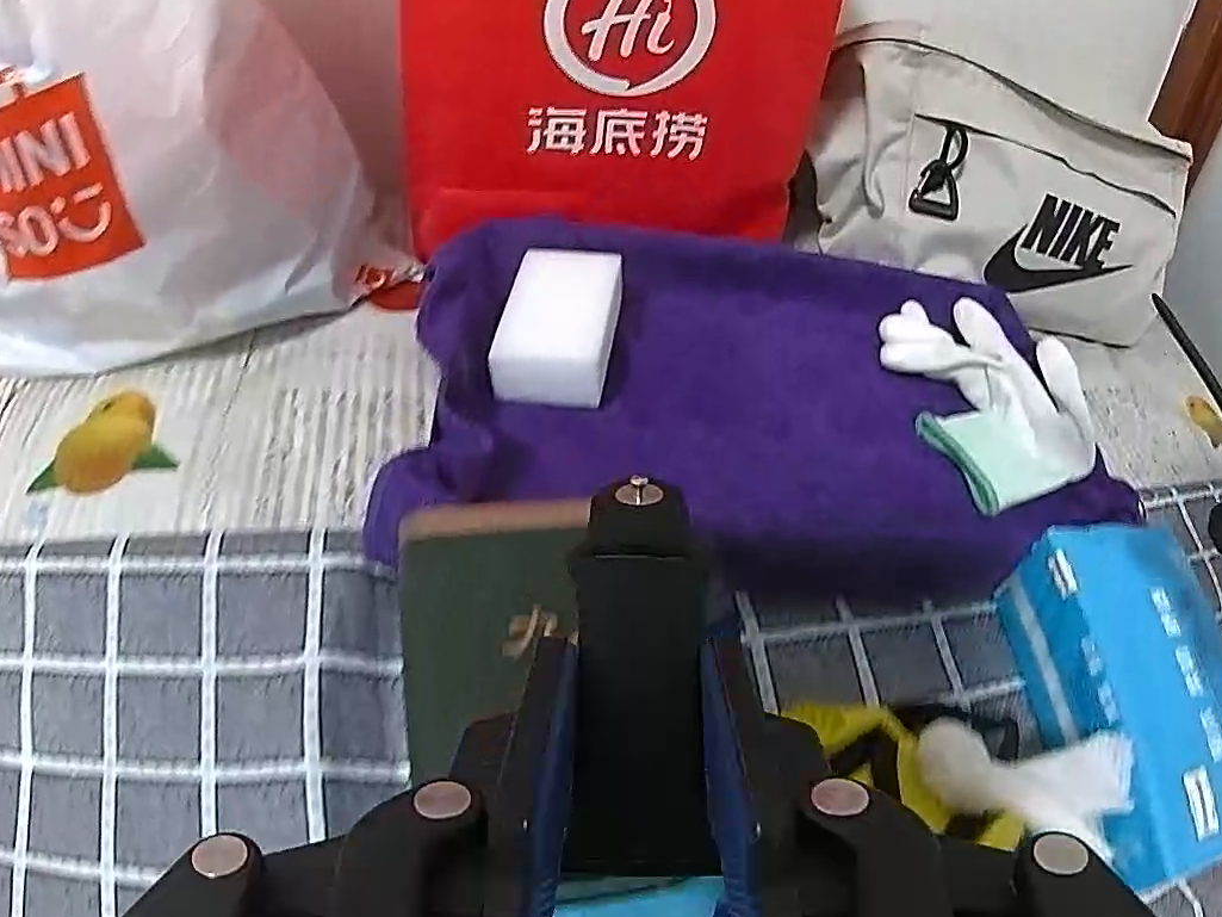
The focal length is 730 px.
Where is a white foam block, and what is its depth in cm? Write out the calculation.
Location: (551, 347)
Edge pixels: (499, 322), (614, 332)
Size in pixels = √((614 − 499)² + (332 − 322)²) = 115 px
Actual size ≈ 5.4 cm
Depth = focal length × actual size ÷ size in pixels = 730 × 5.4 ÷ 115 = 34.3 cm
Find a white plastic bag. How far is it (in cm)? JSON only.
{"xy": [134, 174], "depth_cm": 22.9}
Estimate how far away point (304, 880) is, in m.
0.064
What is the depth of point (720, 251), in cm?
40.5
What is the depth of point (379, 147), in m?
0.384
